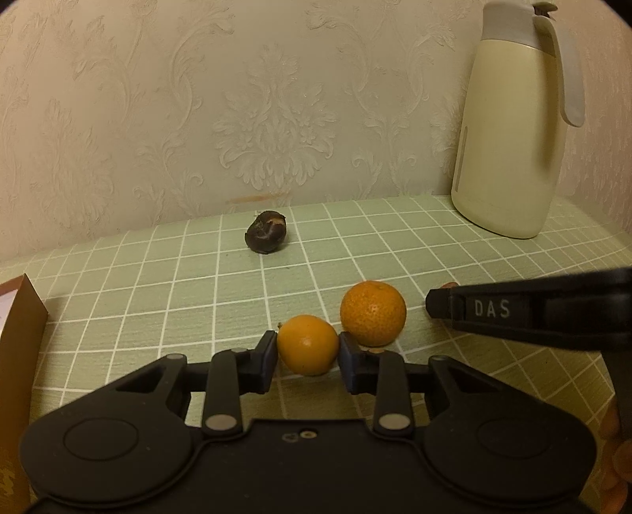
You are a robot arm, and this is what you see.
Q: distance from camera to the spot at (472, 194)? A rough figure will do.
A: ~29 centimeters
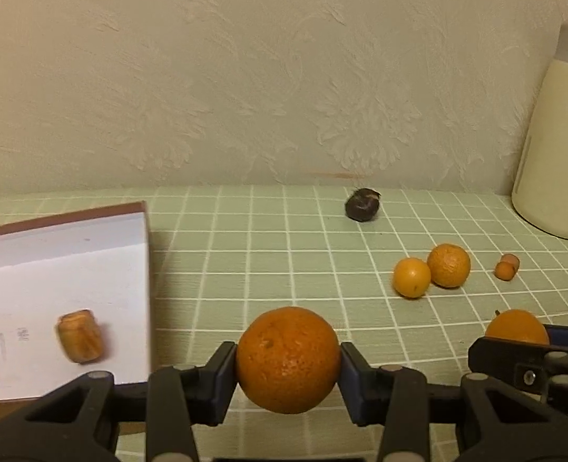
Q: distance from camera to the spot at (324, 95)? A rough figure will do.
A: ~46 centimeters
